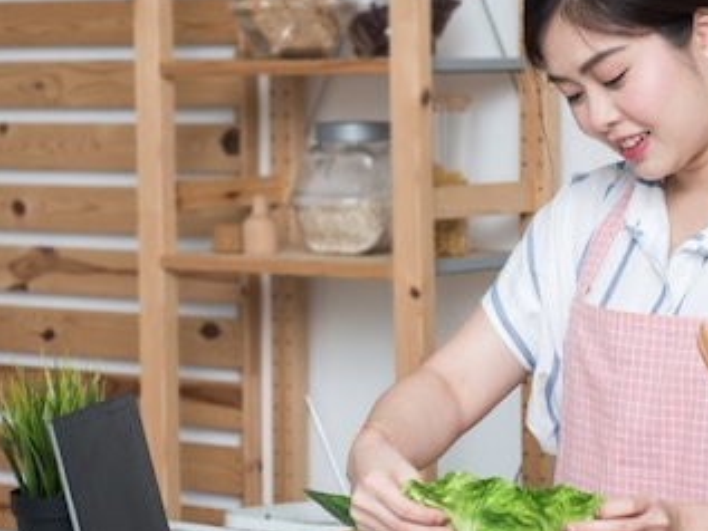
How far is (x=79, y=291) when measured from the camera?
4472mm

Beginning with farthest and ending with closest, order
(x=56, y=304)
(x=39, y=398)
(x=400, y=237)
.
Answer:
(x=56, y=304)
(x=400, y=237)
(x=39, y=398)

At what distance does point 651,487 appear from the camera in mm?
2584

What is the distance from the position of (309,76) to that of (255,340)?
1.71 ft

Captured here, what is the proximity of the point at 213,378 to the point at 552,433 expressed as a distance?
1575 millimetres

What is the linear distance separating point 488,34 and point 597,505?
183 cm

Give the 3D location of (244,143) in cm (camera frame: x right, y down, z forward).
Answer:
(-21, -23, 422)

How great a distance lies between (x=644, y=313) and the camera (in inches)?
103

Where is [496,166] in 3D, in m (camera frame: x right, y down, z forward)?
(0.26, -0.18, 3.95)

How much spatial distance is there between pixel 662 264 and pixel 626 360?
131 millimetres

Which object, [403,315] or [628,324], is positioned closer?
[628,324]

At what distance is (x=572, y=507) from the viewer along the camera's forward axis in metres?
2.25

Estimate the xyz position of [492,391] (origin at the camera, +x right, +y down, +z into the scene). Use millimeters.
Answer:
(180, 164, 2847)

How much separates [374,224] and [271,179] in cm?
42

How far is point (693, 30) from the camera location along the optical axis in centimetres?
253

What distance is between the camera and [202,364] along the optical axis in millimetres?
4323

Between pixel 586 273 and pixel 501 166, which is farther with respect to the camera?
pixel 501 166

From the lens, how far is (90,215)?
175 inches

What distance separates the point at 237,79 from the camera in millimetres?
4203

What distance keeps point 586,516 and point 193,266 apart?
5.72 ft

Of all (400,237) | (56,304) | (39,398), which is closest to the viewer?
(39,398)

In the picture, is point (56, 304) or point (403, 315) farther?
point (56, 304)

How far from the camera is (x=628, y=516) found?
219cm
